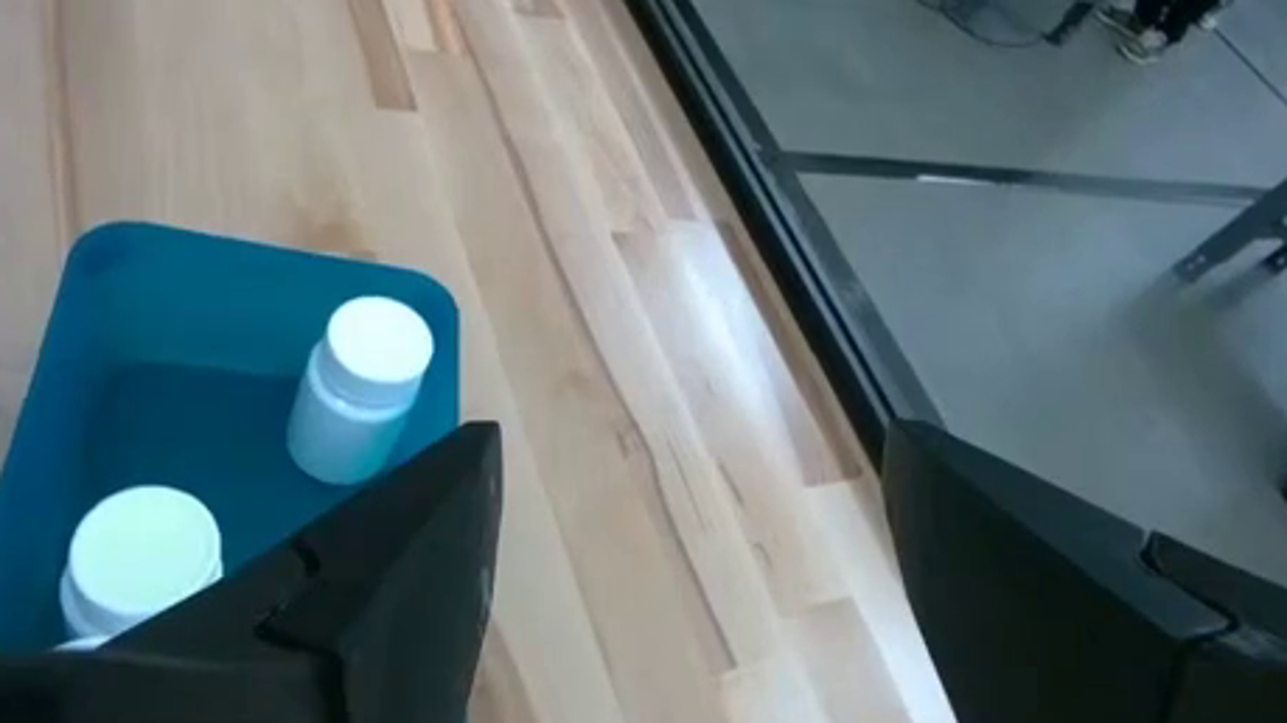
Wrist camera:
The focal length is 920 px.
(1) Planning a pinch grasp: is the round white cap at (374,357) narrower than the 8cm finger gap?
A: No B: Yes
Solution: B: Yes
